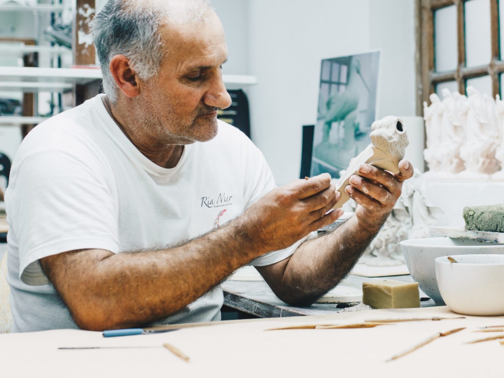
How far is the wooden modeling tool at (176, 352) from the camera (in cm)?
89.5
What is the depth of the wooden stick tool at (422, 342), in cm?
93.7
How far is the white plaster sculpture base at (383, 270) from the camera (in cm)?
193.8
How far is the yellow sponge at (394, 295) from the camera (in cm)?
125.2
